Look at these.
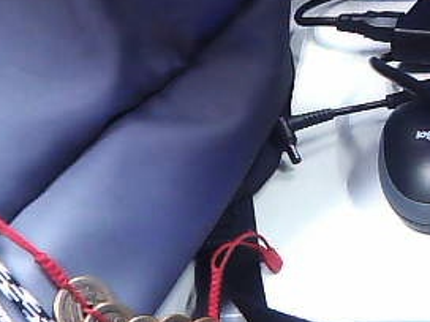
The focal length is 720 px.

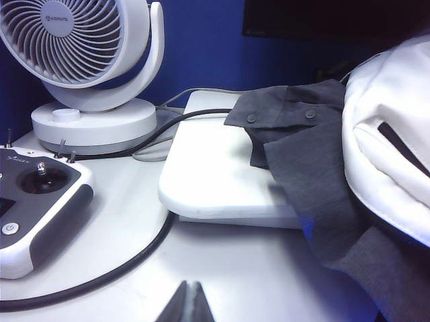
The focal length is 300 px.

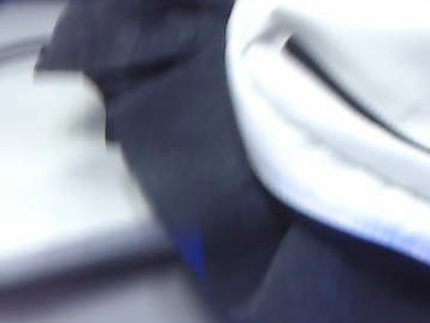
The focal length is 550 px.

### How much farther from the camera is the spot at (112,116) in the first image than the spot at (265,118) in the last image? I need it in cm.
5.6 centimetres.

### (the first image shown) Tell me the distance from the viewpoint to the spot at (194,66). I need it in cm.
About 30.0 centimetres.

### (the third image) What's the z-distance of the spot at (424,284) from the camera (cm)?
About 22.0 centimetres.

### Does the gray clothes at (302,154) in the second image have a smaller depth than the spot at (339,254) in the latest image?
No.

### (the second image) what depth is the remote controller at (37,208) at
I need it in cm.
About 29.5 centimetres.

